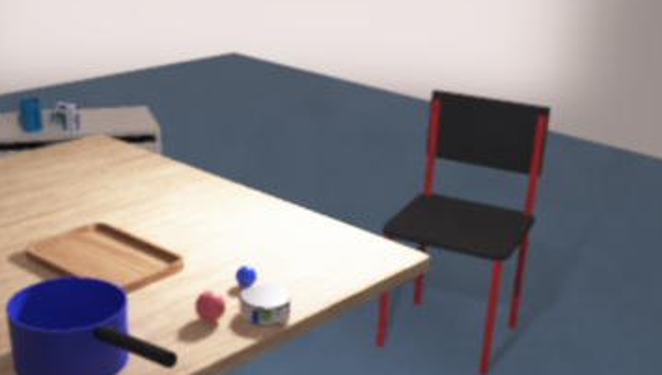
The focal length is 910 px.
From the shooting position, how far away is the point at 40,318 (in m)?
1.37

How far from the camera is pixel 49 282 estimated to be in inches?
53.64

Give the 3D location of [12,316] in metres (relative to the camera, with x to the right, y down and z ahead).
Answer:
(-0.461, 0.187, 1.302)

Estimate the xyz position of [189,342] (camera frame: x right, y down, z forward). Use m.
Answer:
(-0.220, 0.240, 1.395)

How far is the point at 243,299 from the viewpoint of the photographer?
1.46 m

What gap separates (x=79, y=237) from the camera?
68.32 inches

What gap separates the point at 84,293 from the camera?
1384 mm

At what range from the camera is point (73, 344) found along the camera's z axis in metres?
1.23

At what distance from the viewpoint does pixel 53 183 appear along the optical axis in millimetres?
2008

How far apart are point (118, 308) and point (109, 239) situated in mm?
395

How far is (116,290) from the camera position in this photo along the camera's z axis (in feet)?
4.45
